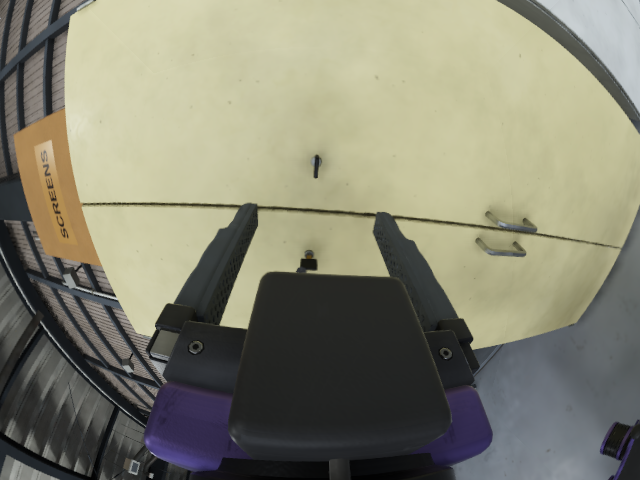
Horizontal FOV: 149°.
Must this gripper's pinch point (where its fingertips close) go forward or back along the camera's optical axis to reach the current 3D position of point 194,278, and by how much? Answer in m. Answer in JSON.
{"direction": "back", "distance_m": 0.078}

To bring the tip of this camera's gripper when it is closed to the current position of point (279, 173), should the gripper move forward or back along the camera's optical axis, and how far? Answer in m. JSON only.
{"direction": "forward", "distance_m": 0.161}

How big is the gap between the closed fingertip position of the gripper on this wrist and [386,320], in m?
0.131

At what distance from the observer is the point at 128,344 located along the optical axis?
7.070 feet

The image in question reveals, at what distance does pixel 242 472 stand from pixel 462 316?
1.987 feet

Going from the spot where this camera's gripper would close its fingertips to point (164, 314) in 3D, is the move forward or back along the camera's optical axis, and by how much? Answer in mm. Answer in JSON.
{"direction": "back", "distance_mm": 99}

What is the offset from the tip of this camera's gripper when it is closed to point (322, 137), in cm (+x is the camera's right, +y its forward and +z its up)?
(0.5, 13.7, 12.0)

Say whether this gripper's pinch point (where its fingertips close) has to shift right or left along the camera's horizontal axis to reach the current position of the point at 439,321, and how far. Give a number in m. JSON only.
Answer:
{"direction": "right", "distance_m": 0.047}

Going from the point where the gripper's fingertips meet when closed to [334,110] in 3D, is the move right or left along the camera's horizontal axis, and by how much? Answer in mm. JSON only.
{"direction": "right", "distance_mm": 21}

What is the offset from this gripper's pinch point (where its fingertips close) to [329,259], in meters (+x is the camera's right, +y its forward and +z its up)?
(0.018, 0.236, -0.047)

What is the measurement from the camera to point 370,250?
1.300 ft

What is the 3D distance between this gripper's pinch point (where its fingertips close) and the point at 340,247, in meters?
0.229

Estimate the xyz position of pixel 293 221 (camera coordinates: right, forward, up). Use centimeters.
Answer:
(-4.0, 36.7, 2.8)

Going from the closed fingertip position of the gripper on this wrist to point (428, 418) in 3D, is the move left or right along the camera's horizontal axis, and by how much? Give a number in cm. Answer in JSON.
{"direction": "right", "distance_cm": 1.7}

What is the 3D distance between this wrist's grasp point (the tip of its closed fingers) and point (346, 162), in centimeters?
18.3

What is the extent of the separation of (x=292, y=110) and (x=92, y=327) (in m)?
3.633

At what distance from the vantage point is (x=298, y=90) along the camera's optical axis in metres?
0.272

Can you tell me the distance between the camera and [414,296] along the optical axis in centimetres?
9.8

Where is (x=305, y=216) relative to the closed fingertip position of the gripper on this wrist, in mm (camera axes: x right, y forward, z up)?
(-19, 195, 20)

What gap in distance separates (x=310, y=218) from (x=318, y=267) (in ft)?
0.301
